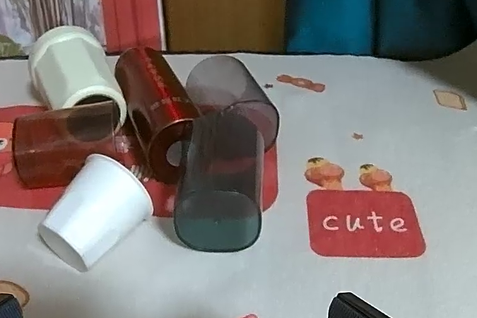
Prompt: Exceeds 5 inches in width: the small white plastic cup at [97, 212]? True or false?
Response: false

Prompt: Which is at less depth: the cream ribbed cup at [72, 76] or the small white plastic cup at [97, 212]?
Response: the small white plastic cup

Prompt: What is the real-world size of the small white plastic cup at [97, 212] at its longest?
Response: around 3 inches

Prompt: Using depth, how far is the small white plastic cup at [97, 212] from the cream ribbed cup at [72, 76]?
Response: around 7 inches

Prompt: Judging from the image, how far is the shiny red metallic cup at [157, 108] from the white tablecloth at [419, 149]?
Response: around 10 inches

